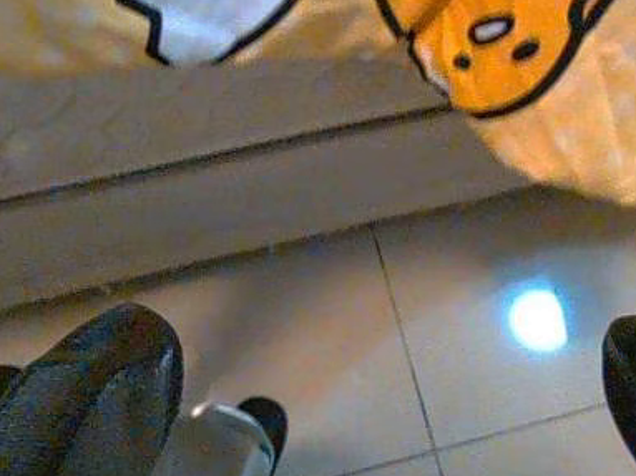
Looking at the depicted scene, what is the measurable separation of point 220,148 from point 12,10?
0.689 feet

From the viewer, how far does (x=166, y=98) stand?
412 millimetres

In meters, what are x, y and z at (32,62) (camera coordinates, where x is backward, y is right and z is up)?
(-0.313, -0.129, 0.079)

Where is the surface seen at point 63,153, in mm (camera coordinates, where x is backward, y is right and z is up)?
(-448, -165, 55)

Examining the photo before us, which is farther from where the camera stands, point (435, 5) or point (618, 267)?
point (618, 267)

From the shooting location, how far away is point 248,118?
0.458m

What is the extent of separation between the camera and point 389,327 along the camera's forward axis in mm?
706

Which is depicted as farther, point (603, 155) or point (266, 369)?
point (266, 369)

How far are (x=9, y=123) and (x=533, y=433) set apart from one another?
1.821 ft

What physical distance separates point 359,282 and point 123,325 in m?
0.633

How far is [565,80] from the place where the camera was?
0.977ft

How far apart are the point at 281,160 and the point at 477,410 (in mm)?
343

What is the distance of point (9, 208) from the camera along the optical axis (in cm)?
50.7

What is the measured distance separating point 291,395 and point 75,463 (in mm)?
633

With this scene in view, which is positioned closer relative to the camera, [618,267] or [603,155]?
[603,155]

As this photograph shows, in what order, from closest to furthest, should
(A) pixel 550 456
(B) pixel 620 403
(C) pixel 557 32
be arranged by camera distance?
1. (B) pixel 620 403
2. (C) pixel 557 32
3. (A) pixel 550 456

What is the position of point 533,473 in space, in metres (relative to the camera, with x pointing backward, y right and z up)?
(-0.665, 0.220, -0.240)

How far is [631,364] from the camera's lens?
9.3 centimetres

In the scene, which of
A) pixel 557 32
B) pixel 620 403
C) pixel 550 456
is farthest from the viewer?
pixel 550 456

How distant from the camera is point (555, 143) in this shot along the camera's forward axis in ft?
1.049

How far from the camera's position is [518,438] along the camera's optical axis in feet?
2.211

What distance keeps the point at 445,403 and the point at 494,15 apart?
47.0 cm

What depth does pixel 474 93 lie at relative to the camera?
12.94 inches
